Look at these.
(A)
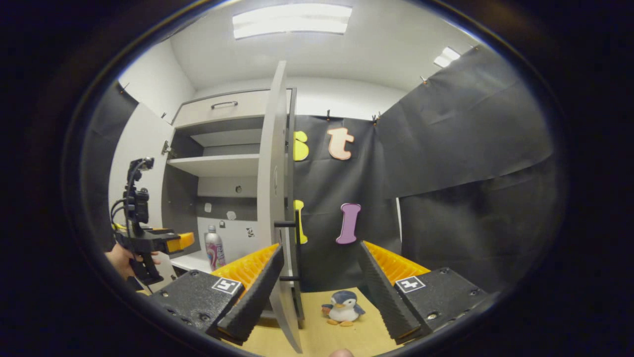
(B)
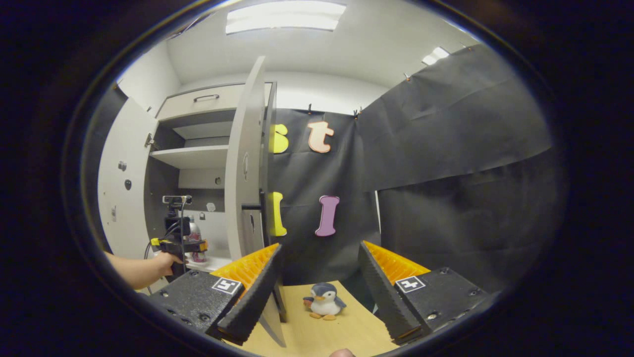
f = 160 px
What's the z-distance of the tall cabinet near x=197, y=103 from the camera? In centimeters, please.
40.0 cm.
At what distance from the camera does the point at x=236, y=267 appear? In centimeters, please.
9.2 cm.
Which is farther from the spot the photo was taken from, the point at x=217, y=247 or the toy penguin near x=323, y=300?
The point at x=217, y=247.
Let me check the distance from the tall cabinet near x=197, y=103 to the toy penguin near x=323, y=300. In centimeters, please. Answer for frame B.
100.6 cm.
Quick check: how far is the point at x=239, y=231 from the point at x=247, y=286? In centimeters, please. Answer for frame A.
65.4 cm.
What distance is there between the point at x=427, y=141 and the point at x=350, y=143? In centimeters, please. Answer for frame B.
59.7 cm.
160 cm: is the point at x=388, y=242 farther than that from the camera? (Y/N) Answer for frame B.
N.
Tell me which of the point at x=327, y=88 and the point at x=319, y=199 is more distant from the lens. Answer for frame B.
The point at x=327, y=88.
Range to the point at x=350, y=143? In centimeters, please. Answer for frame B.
109.6 cm.
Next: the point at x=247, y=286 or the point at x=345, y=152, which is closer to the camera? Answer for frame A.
The point at x=247, y=286.
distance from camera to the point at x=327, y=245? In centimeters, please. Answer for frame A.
90.7 cm.
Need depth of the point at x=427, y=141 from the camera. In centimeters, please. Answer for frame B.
56.8 cm.
